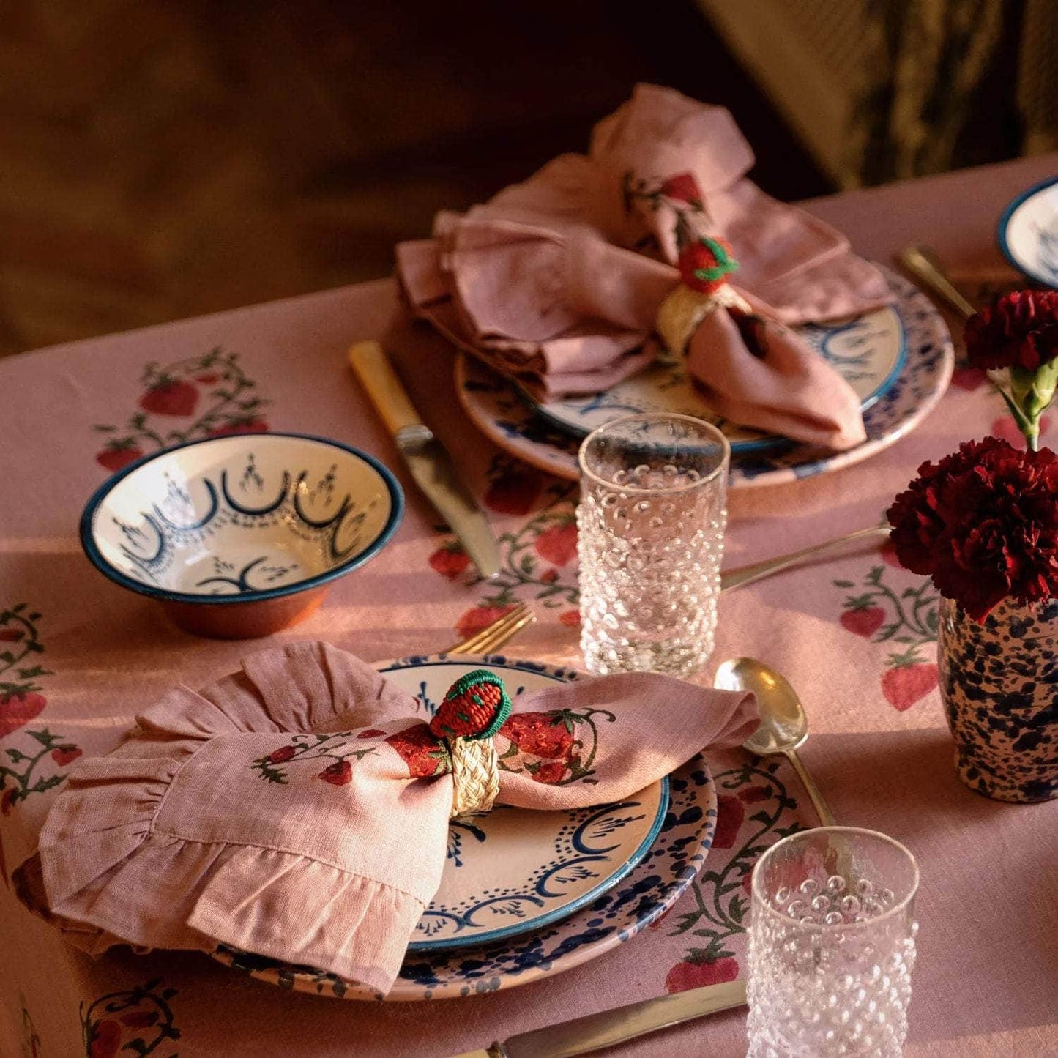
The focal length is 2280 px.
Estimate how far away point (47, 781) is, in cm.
112.6
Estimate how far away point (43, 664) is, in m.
1.22
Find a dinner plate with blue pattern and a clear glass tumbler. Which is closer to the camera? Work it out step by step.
Dinner plate with blue pattern: at (539, 884), depth: about 101.8 cm
Clear glass tumbler: at (651, 542), depth: about 116.3 cm
Depths: 101.8 < 116.3
Closer: dinner plate with blue pattern
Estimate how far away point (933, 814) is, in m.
1.08
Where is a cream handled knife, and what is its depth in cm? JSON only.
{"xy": [425, 456], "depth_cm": 137.3}
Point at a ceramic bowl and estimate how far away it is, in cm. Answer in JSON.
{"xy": [242, 529], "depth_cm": 131.7}
